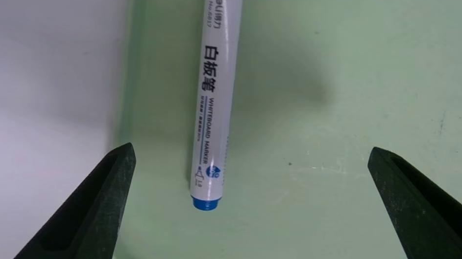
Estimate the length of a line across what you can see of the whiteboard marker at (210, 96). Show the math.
Actual span ≈ 1.5 cm
Edge pixels: (197, 96), (232, 98)
Span in the image = sqrt((232 - 197)^2 + (98 - 96)^2) = 35 px
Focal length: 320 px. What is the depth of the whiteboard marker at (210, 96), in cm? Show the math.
Depth = focal length * actual span / span in the image = 320 * 1.5 / 35 = 13.7 cm
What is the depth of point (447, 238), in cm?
7.7
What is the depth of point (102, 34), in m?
0.143
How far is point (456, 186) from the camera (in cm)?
17.5
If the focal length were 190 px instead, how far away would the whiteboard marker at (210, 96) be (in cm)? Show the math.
Depth = focal length * actual span / span in the image = 190 * 1.5 / 35 = 8.1 cm
